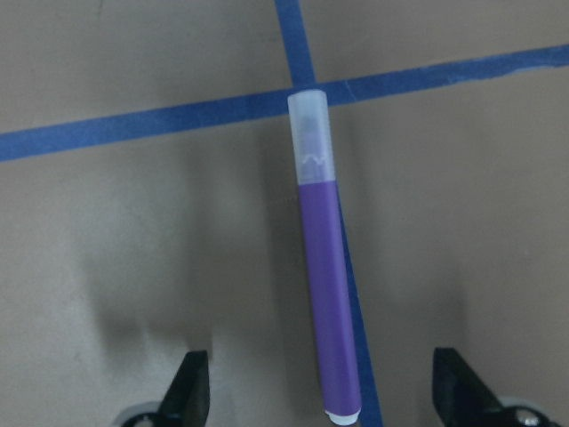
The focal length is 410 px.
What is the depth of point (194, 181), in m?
0.166
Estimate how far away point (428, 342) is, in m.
0.186
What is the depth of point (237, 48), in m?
0.168
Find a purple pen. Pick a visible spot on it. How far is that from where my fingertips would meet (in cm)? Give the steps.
Where the fingertips would meet: at (318, 363), depth ≈ 16.0 cm
Purple pen: at (307, 106), depth ≈ 16.1 cm
Ahead = object depth - fingertip depth = 16.1 - 16.0 = 0.1 cm
Right of the fingertips ≈ -0.5 cm
Down from the fingertips ≈ -10.0 cm
Straight-line distance = sqrt(ahead^2 + right^2 + down^2) = sqrt(0.1^2 + (-0.5)^2 + (-10.0)^2) = 10.0 cm
